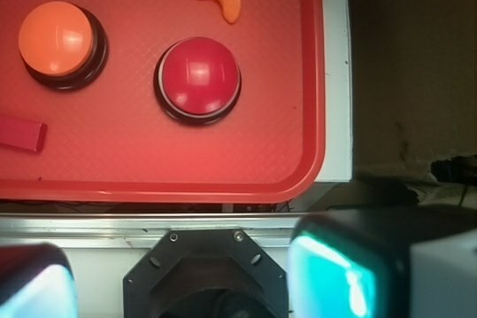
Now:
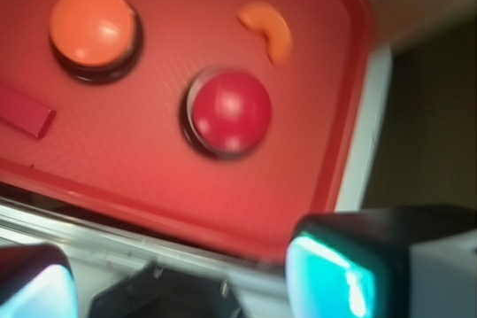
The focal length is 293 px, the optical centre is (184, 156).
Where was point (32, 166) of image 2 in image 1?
[39, 178]
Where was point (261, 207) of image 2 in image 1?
[256, 159]
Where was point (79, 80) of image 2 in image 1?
[59, 90]
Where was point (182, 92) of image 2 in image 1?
[153, 74]
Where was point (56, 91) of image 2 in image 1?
[42, 107]
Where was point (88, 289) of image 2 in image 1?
[118, 269]
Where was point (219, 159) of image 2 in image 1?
[203, 125]
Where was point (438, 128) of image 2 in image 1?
[406, 38]
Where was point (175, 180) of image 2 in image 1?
[170, 155]
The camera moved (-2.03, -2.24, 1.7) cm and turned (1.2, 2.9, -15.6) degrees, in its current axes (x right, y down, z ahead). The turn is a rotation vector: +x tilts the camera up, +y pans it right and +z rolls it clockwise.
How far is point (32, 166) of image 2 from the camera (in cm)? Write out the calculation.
Match in image 1: (39, 178)
Lens distortion: small
Corrected for the turn = (39, 178) rotated by (-1.2, -2.9, 15.6) degrees = (19, 142)
Parallax in y = 142 - 166 = -24 px
Pixels from centre = 142 - 156 = -14 px
Depth = (focal length · move down - pixels from centre · move ahead) / parallax = (293 · (-2.24) - (-14) · 1.7) / (-24) = (-656.32 - (-23.8)) / (-24) = -632.52 / (-24) = 26.4 cm
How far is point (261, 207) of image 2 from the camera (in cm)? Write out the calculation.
Match in image 1: (256, 159)
Lens distortion: small
Corrected for the turn = (256, 159) rotated by (-1.2, -2.9, 15.6) degrees = (236, 182)
Parallax in x = 236 - 261 = -25 px
Pixels from centre = 236 - 184 = 52 px
Depth = (focal length · move right - pixels from centre · move ahead) / parallax = (293 · (-2.03) - 52 · 1.7) / (-25) = (-594.79 - 88.4) / (-25) = -683.19 / (-25) = 27.3 cm
